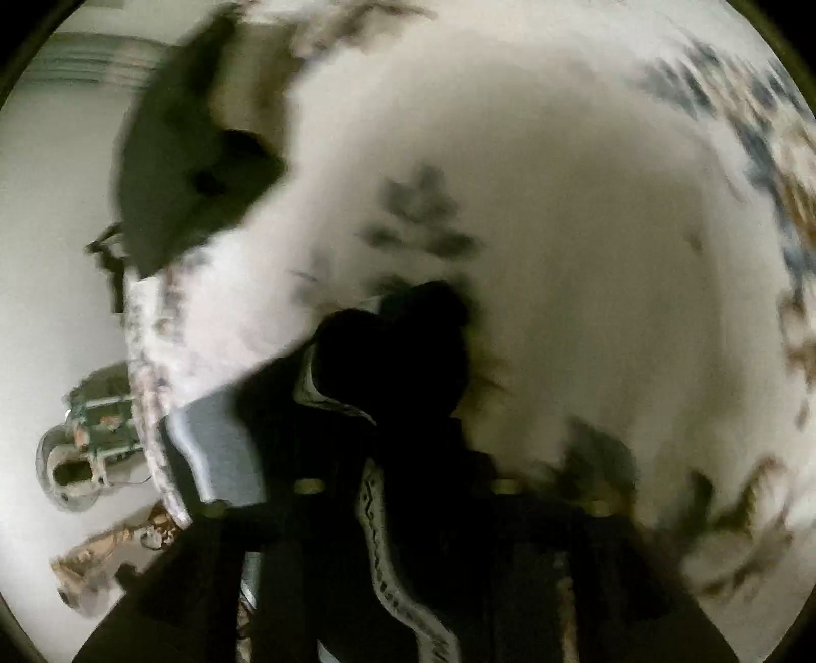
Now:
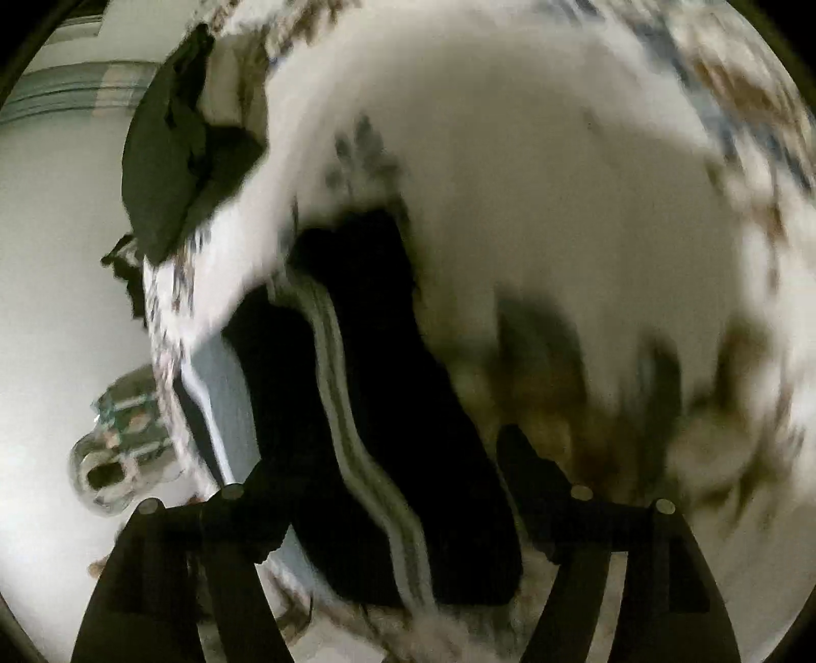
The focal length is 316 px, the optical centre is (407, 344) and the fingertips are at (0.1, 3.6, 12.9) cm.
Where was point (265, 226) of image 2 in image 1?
[281, 265]
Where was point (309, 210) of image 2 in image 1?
[341, 259]
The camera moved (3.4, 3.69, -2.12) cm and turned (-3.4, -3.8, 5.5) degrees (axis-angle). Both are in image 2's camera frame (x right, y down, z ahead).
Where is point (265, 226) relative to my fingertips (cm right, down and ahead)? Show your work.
Match in image 1: (281, 265)
Lens distortion: too large to triangulate
Depth ≈ 23.0 cm
Right of the camera ≈ -11.8 cm
Down from the camera ≈ -9.8 cm
From the fingertips = (right, down, depth) − fingertips = (-11.8, -9.8, 23.0) − (0.1, 3.6, 12.9) = (-11.9, -13.4, 10.1) cm
Between the fingers? no
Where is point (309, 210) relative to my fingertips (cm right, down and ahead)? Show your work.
Match in image 1: (341, 259)
Lens distortion: too large to triangulate
Depth ≈ 19.5 cm
Right of the camera ≈ -6.7 cm
Down from the camera ≈ -9.2 cm
From the fingertips = (right, down, depth) − fingertips = (-6.7, -9.2, 19.5) − (0.1, 3.6, 12.9) = (-6.8, -12.8, 6.6) cm
Between the fingers? no
